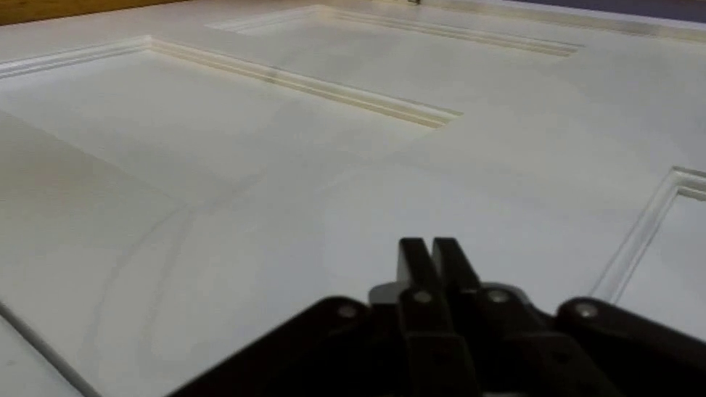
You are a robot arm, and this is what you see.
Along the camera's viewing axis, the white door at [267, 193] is 39 centimetres out.
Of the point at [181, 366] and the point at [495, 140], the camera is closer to the point at [181, 366].
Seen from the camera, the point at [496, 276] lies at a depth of 30 centimetres.
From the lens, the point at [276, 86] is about 64 centimetres away.
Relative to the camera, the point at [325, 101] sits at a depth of 60 centimetres.
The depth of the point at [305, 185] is 40 centimetres.
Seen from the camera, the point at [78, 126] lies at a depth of 50 centimetres.
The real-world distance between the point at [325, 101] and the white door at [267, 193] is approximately 24 centimetres.
